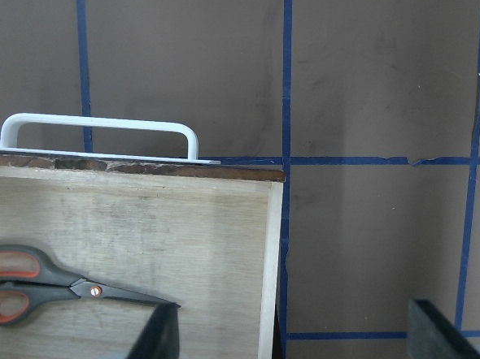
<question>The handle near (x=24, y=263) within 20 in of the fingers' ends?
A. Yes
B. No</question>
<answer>A</answer>
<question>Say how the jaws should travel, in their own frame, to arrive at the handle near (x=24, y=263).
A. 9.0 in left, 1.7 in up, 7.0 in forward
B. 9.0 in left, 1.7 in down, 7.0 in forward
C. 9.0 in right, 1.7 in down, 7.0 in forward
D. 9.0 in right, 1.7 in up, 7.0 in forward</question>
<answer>B</answer>
